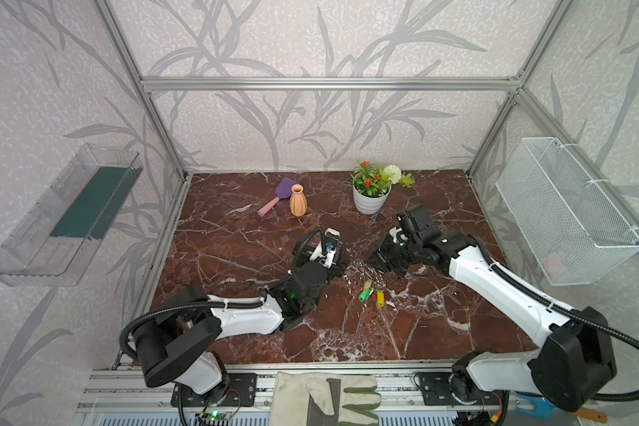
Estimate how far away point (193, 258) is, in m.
0.987
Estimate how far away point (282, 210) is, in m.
1.116
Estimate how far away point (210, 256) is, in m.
0.991
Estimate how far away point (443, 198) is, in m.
1.155
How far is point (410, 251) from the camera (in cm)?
67.5
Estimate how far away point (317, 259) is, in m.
0.677
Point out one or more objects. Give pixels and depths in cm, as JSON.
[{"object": "left circuit board", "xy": [214, 417], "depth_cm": 71.5}, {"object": "orange ribbed vase", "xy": [298, 204], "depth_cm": 103.4}, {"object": "white pot artificial plant", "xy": [372, 185], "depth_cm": 99.3}, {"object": "beige green work glove", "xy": [311, 406], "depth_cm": 72.2}]
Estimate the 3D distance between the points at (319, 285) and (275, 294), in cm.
10.1
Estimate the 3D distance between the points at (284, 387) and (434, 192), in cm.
84.2
